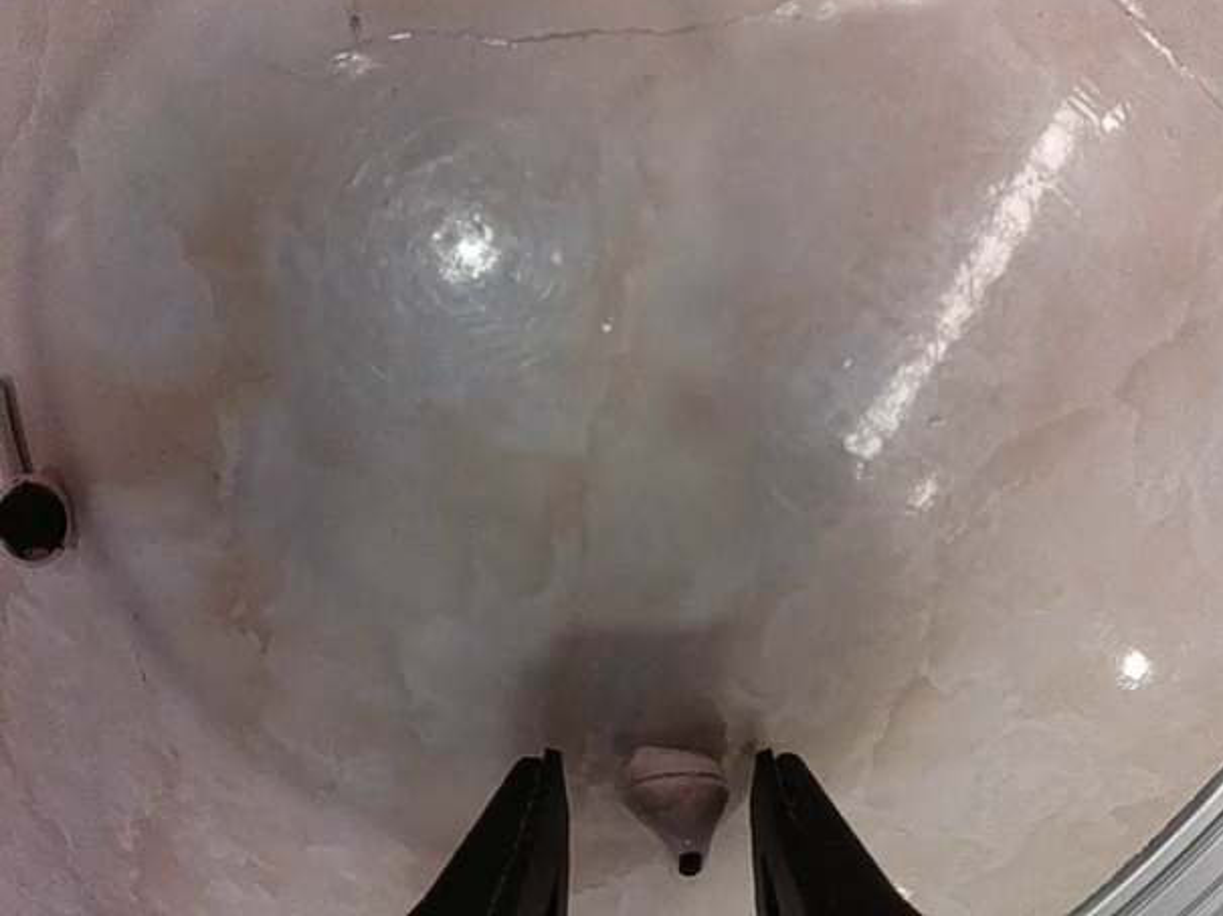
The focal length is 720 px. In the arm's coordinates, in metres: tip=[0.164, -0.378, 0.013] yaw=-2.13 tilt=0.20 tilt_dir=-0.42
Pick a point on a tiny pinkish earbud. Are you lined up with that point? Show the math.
Tiny pinkish earbud: pixel (674, 795)
Where the gripper would land: (657, 785)
Gap right in the picture: about 0.002 m
Gap up in the picture: about 0.000 m
Picture right, in the arm's axes = (cos(yaw), sin(yaw)) = (cos(-2.13), sin(-2.13)) = (-0.531, -0.848)
Picture up, in the arm's axes = (-sin(yaw), cos(yaw)) = (0.848, -0.531)
Move = gap right * picture right + gap up * picture up = 0.002 * (-0.531, -0.848) + 0.000 * (0.848, -0.531) = (-0.001, -0.002) m
Target = tip + move = (0.164, -0.378) + (-0.001, -0.002) = (0.163, -0.380) m
Distance to move = sqrt((-0.001)^2 + (-0.002)^2) = 0.002 m
Lined up (within 0.02 m)? 0.002 < 0.02, so yes
